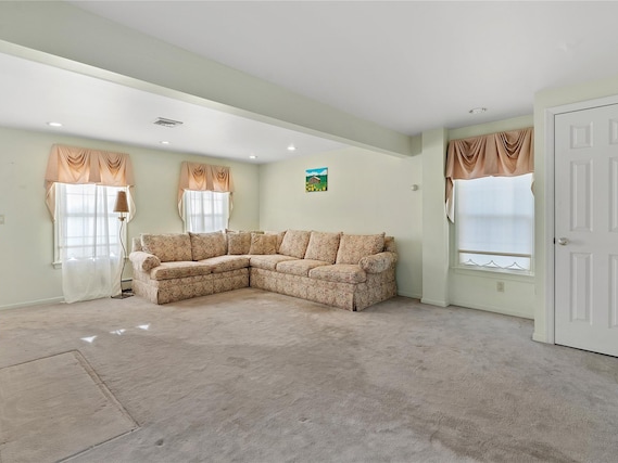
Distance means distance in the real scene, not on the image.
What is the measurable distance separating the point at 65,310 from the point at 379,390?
427 cm

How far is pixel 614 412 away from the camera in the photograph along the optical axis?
1.95 meters

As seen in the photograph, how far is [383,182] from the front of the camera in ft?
17.2

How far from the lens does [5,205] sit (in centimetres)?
452

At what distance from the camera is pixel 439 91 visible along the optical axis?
314 cm

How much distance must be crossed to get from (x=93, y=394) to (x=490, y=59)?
3.78 meters

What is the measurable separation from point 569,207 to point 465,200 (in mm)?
1527

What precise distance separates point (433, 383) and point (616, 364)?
162 centimetres

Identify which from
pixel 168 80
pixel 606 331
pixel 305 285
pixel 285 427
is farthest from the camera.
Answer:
pixel 305 285

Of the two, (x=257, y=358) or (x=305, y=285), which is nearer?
(x=257, y=358)

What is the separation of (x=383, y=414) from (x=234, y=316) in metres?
2.53

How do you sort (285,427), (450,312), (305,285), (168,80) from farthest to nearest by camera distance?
(305,285)
(450,312)
(168,80)
(285,427)

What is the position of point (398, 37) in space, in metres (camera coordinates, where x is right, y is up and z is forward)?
(0.61, 1.32, 2.20)

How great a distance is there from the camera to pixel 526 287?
3.89 meters

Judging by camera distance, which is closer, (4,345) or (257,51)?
(257,51)

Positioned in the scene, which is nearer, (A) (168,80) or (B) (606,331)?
(A) (168,80)

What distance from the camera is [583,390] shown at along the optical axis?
2.20m

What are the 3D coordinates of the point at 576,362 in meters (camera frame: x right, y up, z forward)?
(2.22, -1.09, 2.64)

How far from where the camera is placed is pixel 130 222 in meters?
5.64

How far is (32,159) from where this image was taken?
471 centimetres

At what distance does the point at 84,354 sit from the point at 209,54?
2762mm

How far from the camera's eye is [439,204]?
14.7 feet

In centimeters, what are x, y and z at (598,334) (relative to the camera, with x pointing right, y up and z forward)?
(257, -91, 281)
